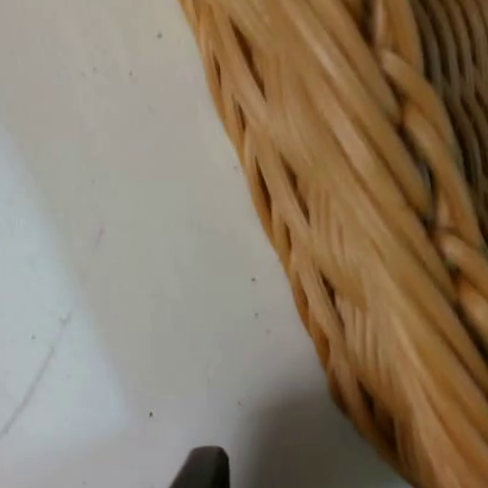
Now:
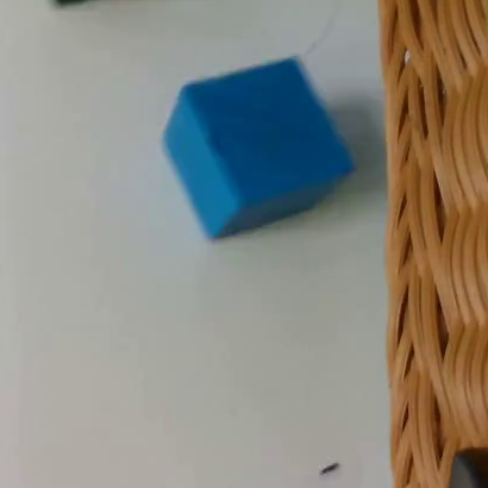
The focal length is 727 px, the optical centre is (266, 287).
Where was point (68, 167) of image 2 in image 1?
out of view
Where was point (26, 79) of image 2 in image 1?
out of view
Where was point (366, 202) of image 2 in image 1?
out of view
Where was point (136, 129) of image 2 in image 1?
out of view
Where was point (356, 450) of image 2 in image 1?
out of view
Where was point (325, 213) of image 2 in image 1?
out of view
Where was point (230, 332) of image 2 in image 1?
out of view
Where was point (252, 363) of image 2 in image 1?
out of view
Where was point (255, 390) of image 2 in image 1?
out of view
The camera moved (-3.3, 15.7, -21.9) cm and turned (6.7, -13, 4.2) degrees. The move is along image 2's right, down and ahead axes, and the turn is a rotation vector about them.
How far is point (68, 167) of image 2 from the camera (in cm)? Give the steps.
Match in image 1: out of view, so can't triangulate
Depth ≈ 30.4 cm
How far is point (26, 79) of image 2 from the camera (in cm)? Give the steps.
Match in image 1: out of view, so can't triangulate
Depth ≈ 30.9 cm
